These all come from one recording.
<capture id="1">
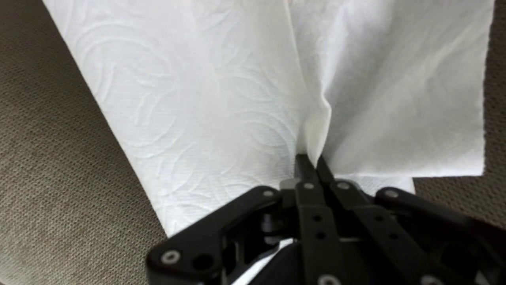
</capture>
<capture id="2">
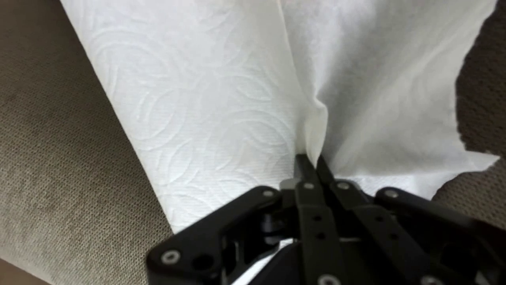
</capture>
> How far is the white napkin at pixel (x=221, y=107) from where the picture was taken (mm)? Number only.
187
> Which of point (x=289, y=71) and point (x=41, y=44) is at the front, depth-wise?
point (x=289, y=71)
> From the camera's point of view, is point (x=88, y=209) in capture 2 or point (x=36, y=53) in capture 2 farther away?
point (x=36, y=53) in capture 2
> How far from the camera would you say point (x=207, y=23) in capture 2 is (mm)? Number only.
176
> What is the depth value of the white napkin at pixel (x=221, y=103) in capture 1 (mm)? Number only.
184
